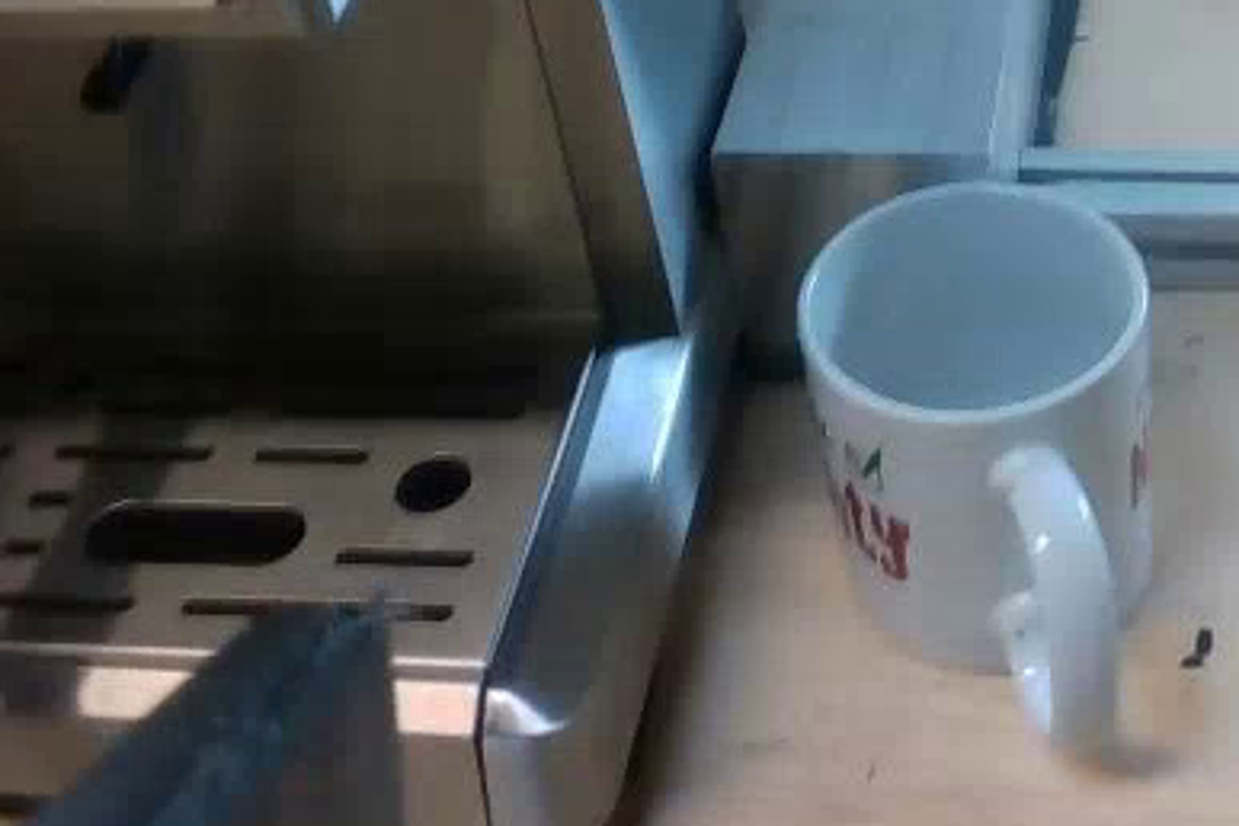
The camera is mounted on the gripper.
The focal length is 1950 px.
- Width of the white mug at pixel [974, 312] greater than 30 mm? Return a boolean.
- true
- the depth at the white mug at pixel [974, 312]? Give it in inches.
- 19.7 in
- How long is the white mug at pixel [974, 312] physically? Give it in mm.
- 120 mm
